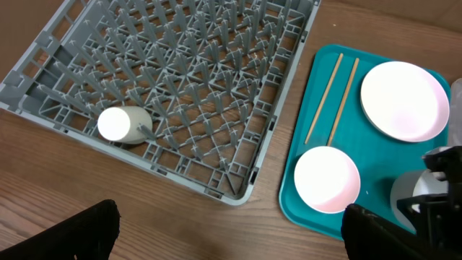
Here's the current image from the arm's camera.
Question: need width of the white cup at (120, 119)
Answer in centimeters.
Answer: Best guess: 6.2 centimeters.

